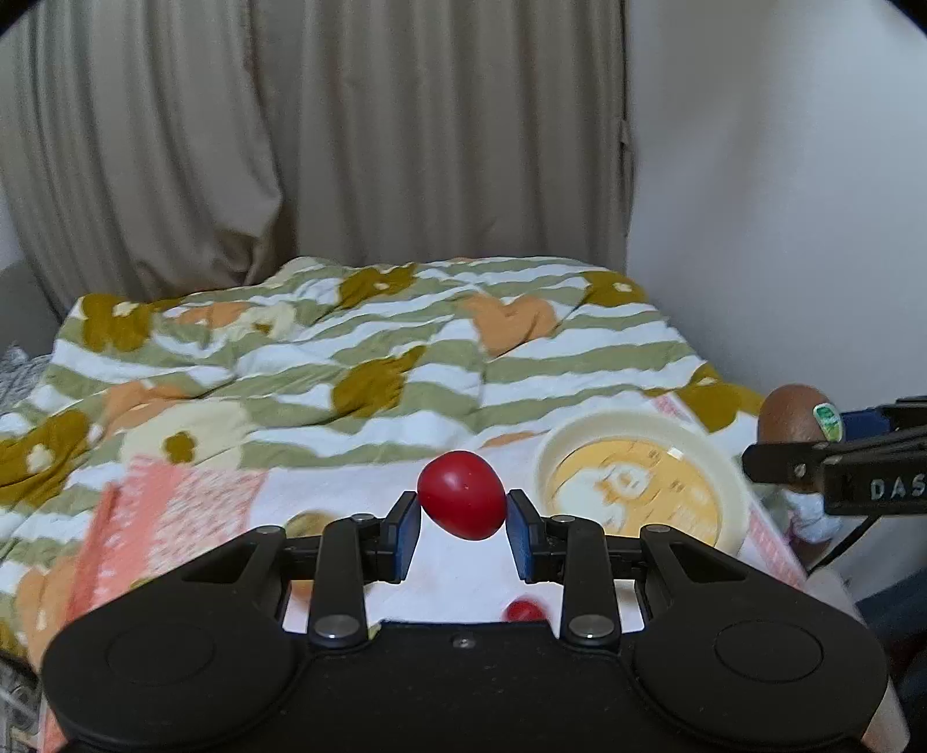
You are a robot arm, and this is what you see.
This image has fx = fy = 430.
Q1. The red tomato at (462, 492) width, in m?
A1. 0.034 metres

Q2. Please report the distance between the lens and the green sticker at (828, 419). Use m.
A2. 0.151 metres

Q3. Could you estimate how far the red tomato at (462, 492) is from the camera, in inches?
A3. 5.7 inches

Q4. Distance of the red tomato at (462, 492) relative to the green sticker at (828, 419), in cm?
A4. 17.5 centimetres

